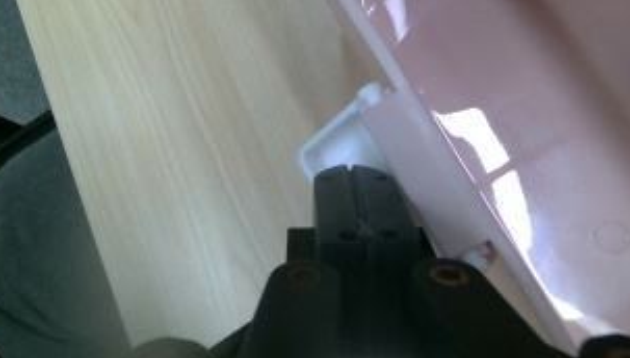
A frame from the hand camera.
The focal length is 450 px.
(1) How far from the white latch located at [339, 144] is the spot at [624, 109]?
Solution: Roughly 13.6 centimeters
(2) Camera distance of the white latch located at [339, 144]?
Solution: Roughly 12.9 centimeters
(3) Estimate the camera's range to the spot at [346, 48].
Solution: Roughly 21.8 centimeters
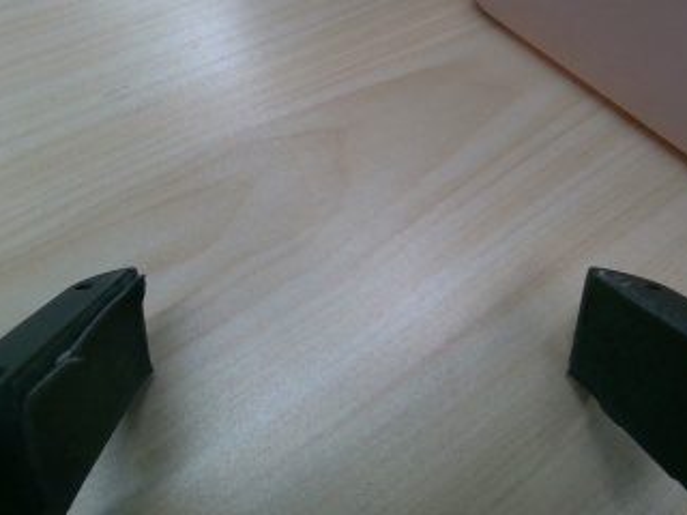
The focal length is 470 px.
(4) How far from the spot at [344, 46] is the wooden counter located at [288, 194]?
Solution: Roughly 5.9 centimeters
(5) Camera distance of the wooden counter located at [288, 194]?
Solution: Roughly 11.9 centimeters
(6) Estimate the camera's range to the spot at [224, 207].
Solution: Roughly 11.6 centimeters
